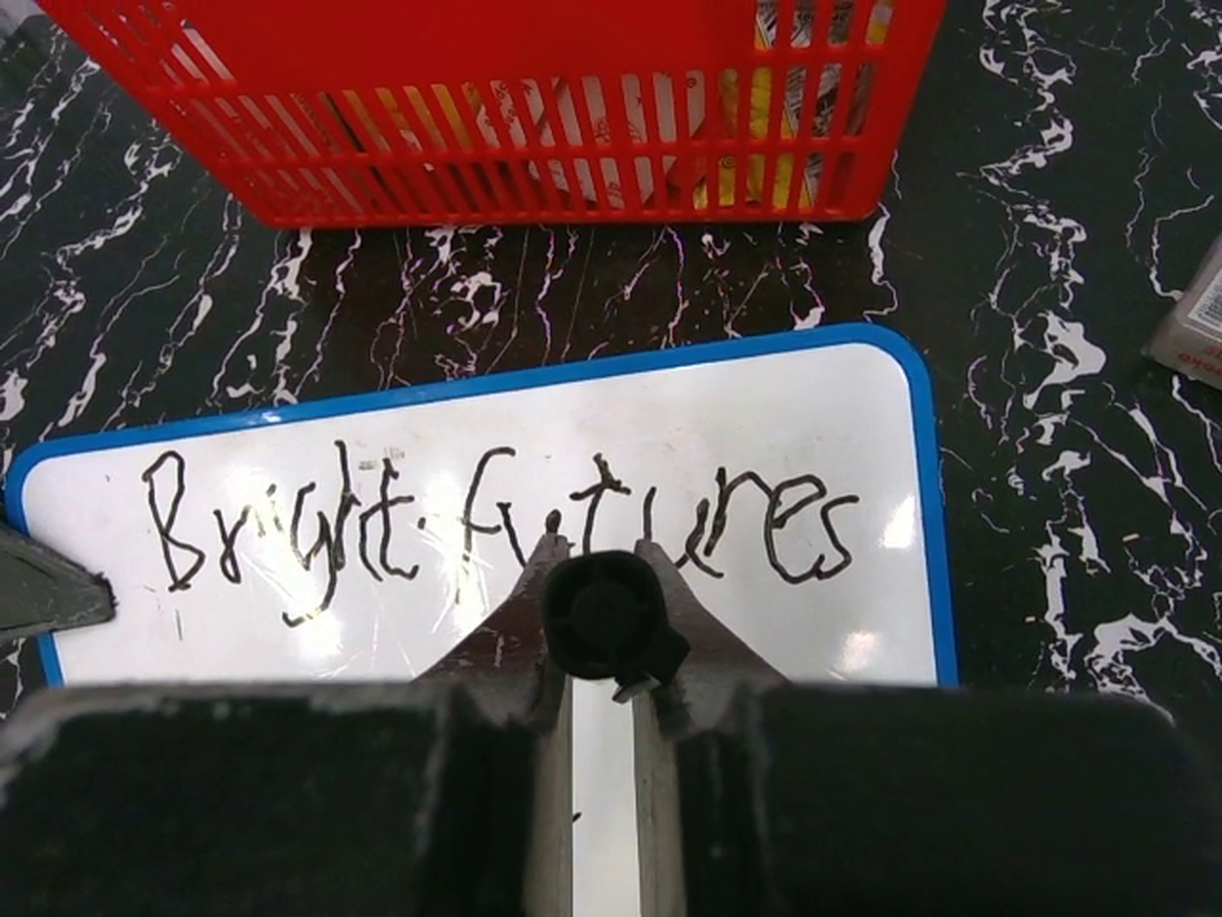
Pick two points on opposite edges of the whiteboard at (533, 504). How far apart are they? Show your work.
True size: about 29.9 cm
Edges: (12, 506), (940, 504)
Size in pixels = sqrt((940 - 12)^2 + (506 - 504)^2) = 928 px
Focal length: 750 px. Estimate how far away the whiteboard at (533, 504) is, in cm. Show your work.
Distance from the camera = focal length * true size / size in pixels = 750 * 29.9 / 928 = 24.2 cm
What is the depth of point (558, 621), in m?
0.092
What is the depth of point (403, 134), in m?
0.393
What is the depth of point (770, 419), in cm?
21.4
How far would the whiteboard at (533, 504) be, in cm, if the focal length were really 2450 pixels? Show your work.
Distance from the camera = focal length * true size / size in pixels = 2450 * 29.9 / 928 = 78.9 cm
